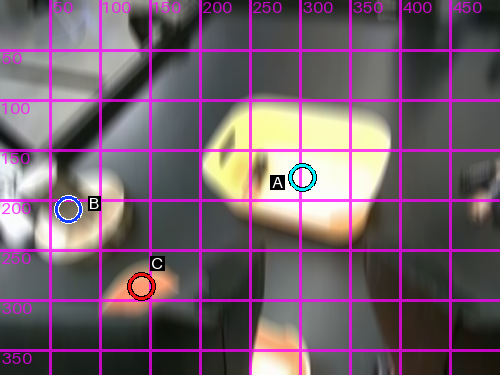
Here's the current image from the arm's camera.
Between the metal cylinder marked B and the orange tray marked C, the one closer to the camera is the orange tray.
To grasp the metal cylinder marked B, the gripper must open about 42 mm.
